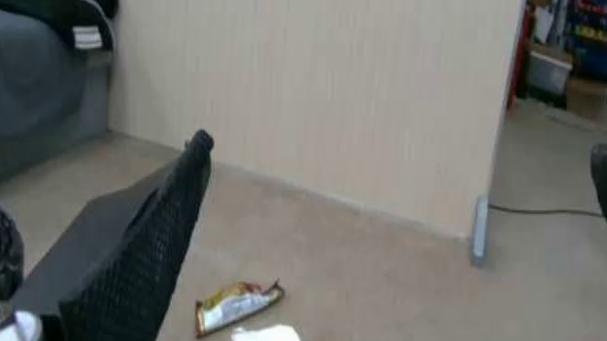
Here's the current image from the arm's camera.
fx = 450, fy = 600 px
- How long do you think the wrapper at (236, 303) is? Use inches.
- Probably 7.2 in.
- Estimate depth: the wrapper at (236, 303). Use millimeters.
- About 844 mm from the camera.
